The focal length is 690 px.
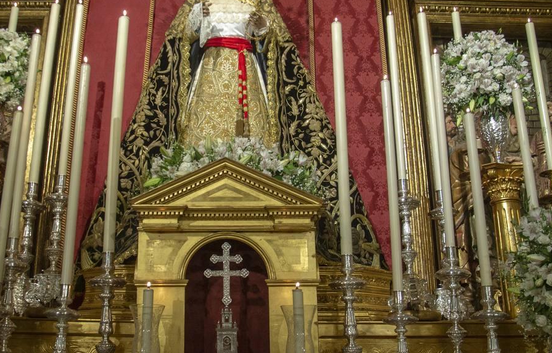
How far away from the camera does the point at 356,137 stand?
5.44m

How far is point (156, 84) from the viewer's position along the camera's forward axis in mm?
4674

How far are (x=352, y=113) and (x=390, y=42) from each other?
1729 millimetres

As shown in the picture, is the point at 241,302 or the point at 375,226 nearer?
the point at 241,302

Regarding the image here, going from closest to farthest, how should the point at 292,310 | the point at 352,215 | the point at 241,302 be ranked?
the point at 292,310 → the point at 241,302 → the point at 352,215

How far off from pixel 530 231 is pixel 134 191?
235cm

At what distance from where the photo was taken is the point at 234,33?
15.1 feet

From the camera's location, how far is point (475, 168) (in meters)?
3.35

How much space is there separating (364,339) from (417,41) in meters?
3.07

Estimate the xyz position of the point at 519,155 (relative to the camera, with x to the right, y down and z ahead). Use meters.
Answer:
(1.90, -0.16, 5.55)

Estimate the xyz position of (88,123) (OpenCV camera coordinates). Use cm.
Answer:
(-146, -41, 527)

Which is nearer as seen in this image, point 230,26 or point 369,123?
point 230,26

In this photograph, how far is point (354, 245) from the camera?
4.18m

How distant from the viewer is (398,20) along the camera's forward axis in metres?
5.63

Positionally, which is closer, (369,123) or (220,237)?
(220,237)

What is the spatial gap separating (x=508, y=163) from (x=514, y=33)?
6.64ft

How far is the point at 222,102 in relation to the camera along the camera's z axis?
4.49 m

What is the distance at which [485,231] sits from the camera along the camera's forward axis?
3.23 meters

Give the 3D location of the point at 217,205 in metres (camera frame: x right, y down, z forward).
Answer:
(-0.27, 0.13, 3.11)

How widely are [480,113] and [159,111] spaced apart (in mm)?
2092

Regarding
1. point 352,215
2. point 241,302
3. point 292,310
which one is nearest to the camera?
point 292,310

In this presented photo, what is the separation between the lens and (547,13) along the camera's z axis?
5851mm

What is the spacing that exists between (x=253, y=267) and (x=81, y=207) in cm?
217
